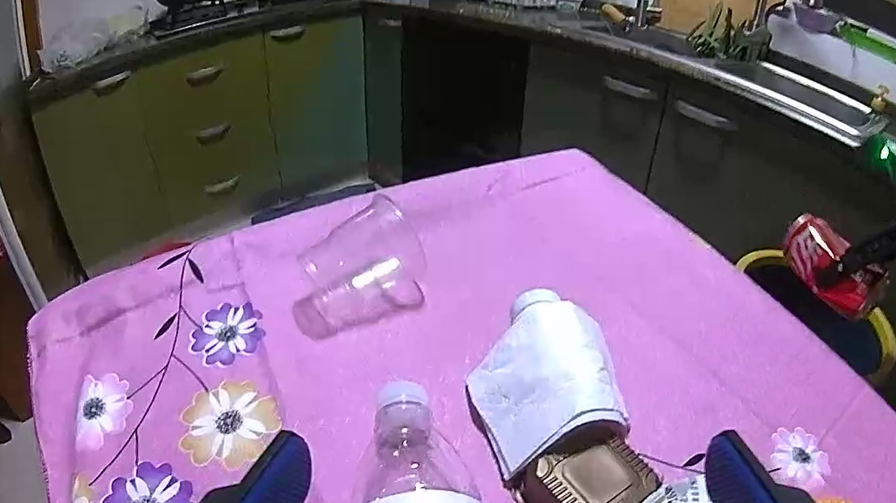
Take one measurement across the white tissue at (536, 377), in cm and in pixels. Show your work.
Actual size ≈ 8.9 cm
Opposite edges: (473, 403), (607, 349)
Size in pixels = √((607 - 473)² + (403 - 349)²) = 144 px
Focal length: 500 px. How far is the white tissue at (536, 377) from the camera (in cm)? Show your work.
Distance from the camera = focal length × actual size / size in pixels = 500 × 8.9 / 144 = 30.9 cm
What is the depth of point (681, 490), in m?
0.240
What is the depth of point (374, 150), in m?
1.928
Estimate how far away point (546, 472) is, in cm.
25.5
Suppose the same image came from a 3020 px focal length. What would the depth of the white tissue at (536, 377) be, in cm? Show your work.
Distance from the camera = focal length × actual size / size in pixels = 3020 × 8.9 / 144 = 186.7 cm
